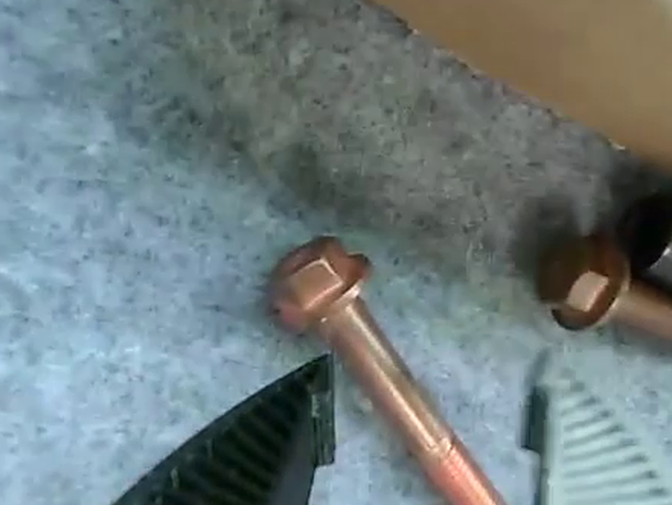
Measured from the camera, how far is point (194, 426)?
0.412 feet

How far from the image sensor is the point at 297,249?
0.404 feet

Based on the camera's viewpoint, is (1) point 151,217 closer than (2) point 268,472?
No

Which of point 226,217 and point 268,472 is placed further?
point 226,217

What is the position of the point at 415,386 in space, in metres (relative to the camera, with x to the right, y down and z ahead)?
(0.015, 0.025, 0.129)

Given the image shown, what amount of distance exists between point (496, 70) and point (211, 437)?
82mm

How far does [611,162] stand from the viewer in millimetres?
139

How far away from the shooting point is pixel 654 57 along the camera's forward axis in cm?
8.9

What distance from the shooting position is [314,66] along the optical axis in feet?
0.407

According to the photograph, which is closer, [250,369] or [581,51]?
[581,51]

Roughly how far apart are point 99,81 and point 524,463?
10.9 cm

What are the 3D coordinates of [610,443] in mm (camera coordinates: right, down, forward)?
(41, 28, 99)

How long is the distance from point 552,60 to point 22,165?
0.087 meters

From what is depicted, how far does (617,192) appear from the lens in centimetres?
14.0

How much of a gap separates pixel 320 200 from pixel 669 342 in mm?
83

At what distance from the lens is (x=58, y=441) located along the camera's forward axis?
12.1 centimetres

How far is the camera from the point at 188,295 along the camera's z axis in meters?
0.123
